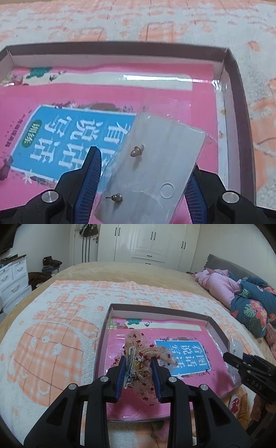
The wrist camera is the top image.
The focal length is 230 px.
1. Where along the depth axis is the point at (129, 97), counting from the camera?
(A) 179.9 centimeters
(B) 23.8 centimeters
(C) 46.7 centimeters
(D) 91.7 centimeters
B
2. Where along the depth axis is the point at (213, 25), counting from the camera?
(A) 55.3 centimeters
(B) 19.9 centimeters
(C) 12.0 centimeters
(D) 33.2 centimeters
D
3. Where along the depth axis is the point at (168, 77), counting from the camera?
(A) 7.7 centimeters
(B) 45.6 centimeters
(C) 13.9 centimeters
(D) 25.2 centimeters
D
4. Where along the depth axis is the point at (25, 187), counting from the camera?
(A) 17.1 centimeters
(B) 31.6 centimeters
A
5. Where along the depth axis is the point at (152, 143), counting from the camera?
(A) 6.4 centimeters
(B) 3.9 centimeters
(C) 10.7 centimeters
C
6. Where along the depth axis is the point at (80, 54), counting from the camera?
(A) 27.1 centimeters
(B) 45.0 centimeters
A
